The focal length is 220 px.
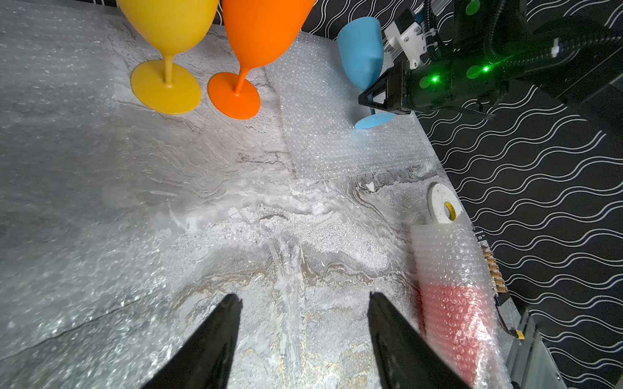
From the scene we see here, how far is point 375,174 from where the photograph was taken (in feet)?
1.37

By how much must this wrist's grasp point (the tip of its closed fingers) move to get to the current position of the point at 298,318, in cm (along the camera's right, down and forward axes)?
(-1.2, 9.6, 16.4)

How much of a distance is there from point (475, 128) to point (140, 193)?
2.246 feet

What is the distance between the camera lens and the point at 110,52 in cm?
25.1

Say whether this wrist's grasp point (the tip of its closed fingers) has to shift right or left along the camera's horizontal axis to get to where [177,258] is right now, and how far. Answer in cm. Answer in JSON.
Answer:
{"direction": "left", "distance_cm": 13.1}

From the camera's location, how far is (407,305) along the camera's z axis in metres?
0.35

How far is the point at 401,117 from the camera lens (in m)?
0.55

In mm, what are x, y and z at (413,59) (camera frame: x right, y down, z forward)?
(160, -180, 327)

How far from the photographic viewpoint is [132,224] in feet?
0.69

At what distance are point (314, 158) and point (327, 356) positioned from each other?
25.3 cm

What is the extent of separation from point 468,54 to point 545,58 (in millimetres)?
76

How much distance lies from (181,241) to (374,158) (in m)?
0.35

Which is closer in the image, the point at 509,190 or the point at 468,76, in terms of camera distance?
the point at 468,76

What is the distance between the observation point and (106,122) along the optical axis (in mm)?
226

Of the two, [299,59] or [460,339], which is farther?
[299,59]

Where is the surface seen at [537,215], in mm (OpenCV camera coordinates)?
(512, 61, 484)

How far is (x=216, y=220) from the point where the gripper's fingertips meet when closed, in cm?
18.6

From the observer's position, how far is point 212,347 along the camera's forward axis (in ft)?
0.23

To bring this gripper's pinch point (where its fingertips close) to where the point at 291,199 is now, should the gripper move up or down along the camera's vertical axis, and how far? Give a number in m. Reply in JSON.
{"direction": "up", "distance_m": 0.034}

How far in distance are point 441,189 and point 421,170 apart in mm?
63

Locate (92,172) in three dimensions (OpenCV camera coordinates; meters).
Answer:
(-0.205, -0.013, 0.207)

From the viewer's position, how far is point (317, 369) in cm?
25.0

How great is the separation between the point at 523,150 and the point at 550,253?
0.22m

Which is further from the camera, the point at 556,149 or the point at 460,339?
the point at 556,149

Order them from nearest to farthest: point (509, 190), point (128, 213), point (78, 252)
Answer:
point (78, 252) → point (128, 213) → point (509, 190)

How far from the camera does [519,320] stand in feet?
1.65

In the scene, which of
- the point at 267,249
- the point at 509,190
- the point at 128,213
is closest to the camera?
the point at 128,213
